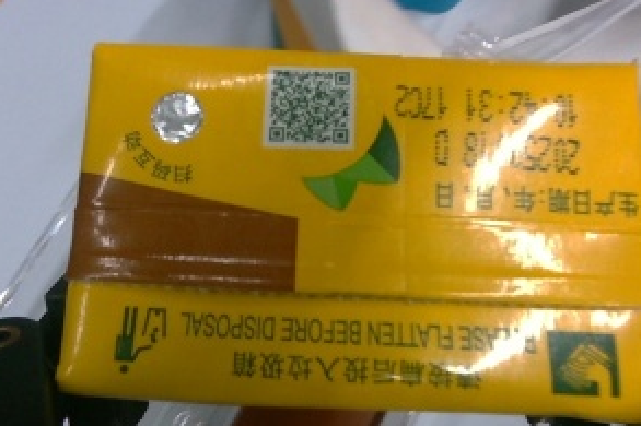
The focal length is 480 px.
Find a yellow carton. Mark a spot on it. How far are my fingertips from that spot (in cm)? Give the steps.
Where the fingertips would meet: pixel (318, 256), depth ≈ 11.4 cm
Yellow carton: pixel (364, 243), depth ≈ 6.8 cm
Ahead = object depth - fingertip depth = 6.8 - 11.4 = -4.6 cm
Right of the fingertips ≈ 0.3 cm
Down from the fingertips ≈ -0.5 cm
Total distance = √(ahead² + right² + down²) = √((-4.6)² + 0.3² + (-0.5)²) = 4.6 cm
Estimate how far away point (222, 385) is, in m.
0.065
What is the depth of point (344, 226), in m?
0.068
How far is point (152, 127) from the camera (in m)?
0.072
